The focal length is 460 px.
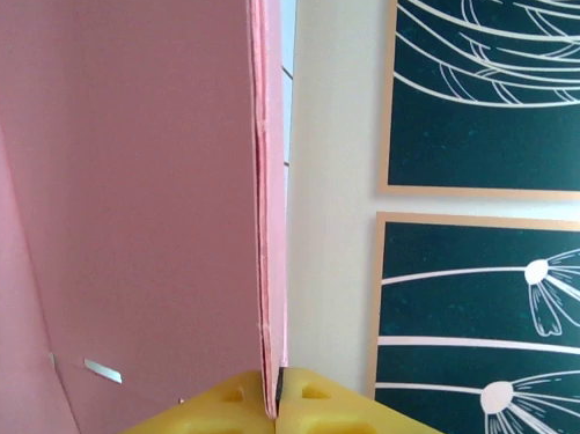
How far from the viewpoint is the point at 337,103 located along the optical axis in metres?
0.562

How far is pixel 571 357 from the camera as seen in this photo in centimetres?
50.7

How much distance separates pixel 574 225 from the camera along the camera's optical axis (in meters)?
0.506

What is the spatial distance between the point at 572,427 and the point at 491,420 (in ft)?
0.265

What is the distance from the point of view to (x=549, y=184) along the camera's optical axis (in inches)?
20.14

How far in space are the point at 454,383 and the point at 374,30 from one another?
425mm

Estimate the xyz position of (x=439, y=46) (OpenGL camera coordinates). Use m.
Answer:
(0.171, 0.195, -0.537)

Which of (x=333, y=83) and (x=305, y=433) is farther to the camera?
(x=333, y=83)

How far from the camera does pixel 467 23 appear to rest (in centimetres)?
53.0

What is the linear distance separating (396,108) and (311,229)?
0.175 meters

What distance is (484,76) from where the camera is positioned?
526 millimetres

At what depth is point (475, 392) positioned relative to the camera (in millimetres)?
530

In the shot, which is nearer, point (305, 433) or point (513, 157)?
point (305, 433)

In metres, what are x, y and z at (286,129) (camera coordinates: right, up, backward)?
(-0.005, 0.105, -0.551)

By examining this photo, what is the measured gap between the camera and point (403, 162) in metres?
0.547

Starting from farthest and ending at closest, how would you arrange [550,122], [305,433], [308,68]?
[308,68] > [550,122] > [305,433]

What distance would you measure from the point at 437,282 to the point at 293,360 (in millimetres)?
199
